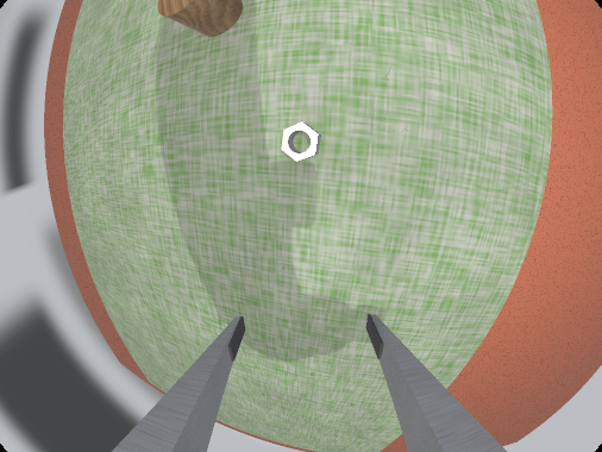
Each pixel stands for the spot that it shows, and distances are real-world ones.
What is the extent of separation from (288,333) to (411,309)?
0.103 metres

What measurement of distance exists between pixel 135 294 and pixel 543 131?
17.20 inches

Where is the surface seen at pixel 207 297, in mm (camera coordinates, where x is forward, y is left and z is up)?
(196, 87, -67)

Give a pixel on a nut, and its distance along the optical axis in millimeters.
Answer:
(289, 142), 123 millimeters

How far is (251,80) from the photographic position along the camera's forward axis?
12.1 cm

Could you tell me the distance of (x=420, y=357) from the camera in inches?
6.29

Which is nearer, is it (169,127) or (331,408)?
(169,127)

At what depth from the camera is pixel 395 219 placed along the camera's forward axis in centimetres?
12.9

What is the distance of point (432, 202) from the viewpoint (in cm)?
12.0

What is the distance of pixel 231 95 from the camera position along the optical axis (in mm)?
128

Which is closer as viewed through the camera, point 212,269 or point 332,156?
point 332,156

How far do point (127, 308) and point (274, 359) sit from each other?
247 millimetres

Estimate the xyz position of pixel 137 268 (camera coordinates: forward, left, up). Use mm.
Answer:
(218, 189, -49)

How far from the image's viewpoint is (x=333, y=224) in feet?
0.460

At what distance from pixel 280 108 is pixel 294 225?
0.073m

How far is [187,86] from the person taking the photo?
132 mm

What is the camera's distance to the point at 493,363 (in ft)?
3.782

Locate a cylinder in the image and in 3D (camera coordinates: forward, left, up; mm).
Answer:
(202, 13), at (84, 57, 122)
